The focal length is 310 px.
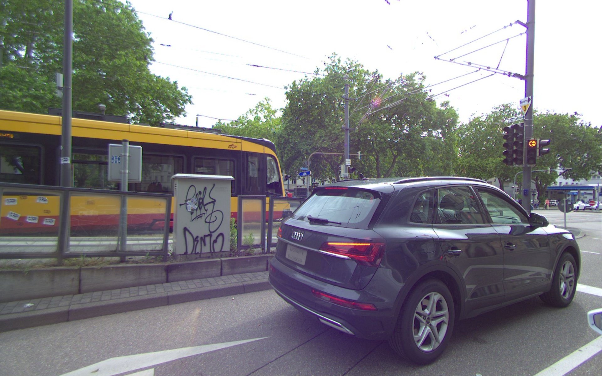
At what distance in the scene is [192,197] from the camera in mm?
4610

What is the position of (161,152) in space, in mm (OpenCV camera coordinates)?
(-4479, -1152, 9732)

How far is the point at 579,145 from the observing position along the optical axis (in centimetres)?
6200

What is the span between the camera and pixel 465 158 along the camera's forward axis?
7327 cm

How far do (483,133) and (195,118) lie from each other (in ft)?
220

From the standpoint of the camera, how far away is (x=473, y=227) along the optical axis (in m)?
3.19

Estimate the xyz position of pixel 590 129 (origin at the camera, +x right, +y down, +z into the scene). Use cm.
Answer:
(5569, -1133, 5993)

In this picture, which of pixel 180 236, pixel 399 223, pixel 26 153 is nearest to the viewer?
pixel 399 223

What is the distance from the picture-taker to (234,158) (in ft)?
35.9

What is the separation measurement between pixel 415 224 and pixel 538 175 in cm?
7257

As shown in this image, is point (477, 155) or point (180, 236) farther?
point (477, 155)

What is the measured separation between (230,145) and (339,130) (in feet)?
97.3

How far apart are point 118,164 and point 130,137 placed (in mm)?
5838

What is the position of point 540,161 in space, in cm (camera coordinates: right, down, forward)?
(4640, -549, 6038)

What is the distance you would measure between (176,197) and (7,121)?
6.87 meters

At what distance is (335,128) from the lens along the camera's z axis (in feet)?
128

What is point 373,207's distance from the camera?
2.69 m

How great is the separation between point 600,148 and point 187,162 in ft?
258

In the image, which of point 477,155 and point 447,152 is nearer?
point 447,152

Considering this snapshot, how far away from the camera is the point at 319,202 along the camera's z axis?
3.71 m

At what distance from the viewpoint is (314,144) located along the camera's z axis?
148 ft

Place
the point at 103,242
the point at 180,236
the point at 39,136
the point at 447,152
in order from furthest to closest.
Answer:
the point at 447,152 > the point at 39,136 > the point at 103,242 > the point at 180,236

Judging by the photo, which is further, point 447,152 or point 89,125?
point 447,152
